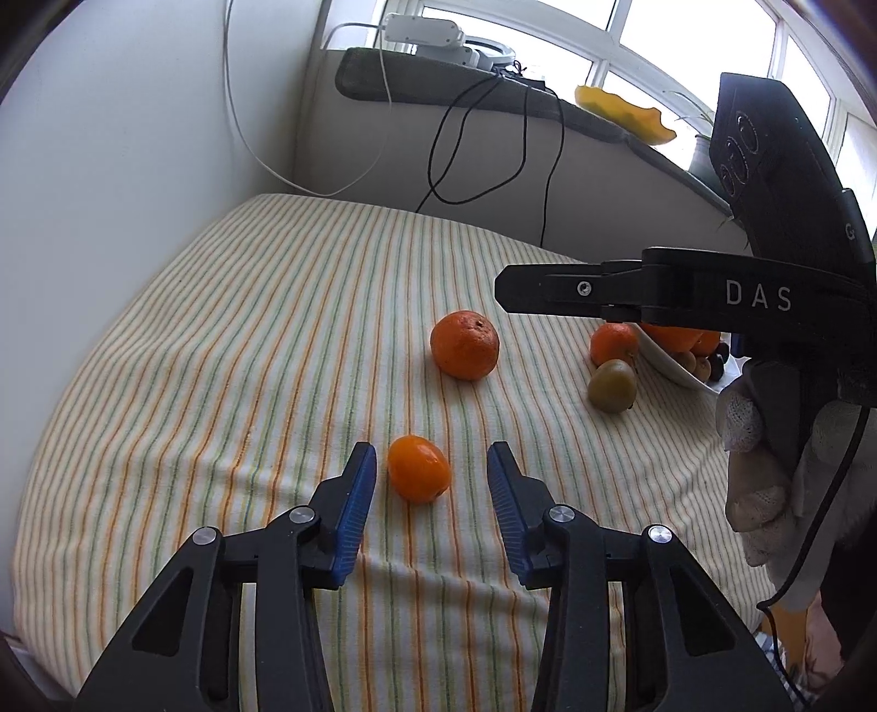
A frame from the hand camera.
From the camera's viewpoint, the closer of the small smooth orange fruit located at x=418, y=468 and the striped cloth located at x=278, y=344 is the small smooth orange fruit.
